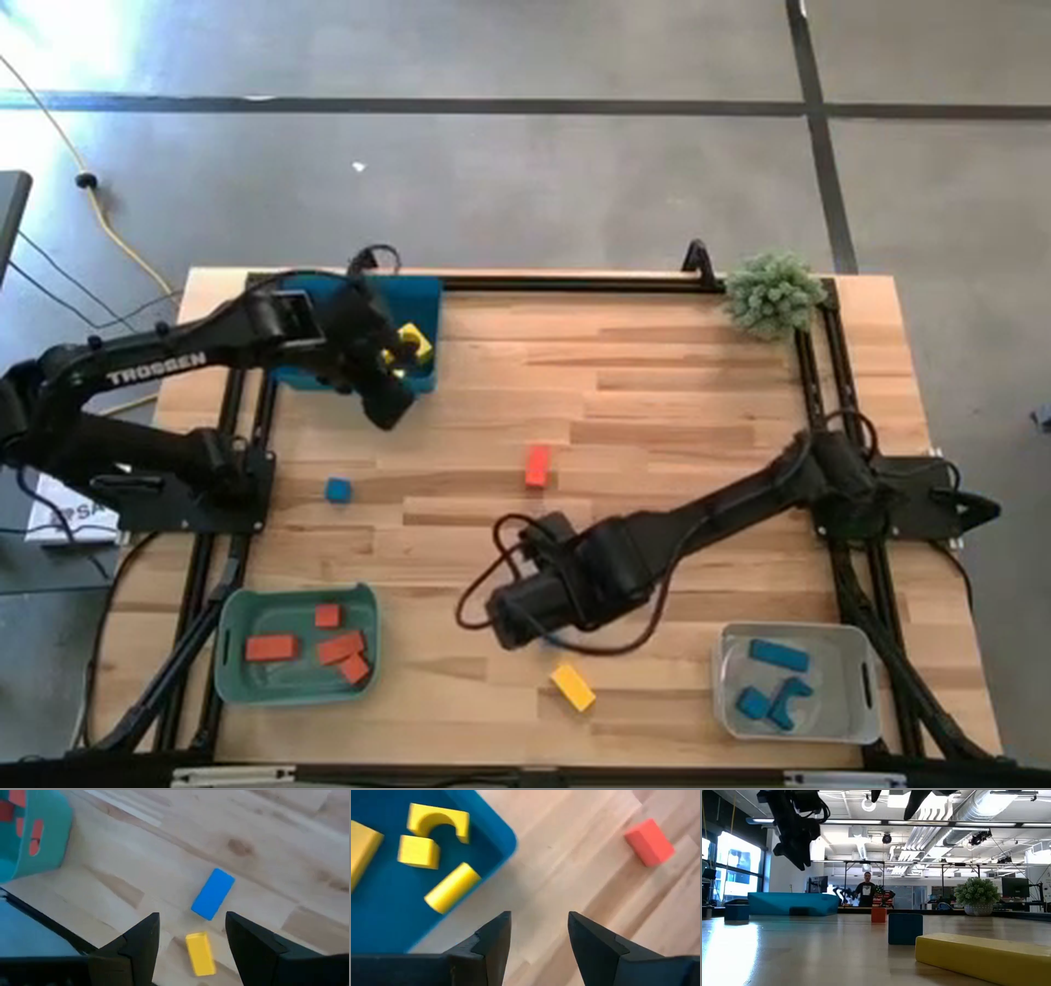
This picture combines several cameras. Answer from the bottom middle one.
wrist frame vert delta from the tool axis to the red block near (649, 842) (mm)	35 up
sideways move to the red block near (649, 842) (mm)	161 right
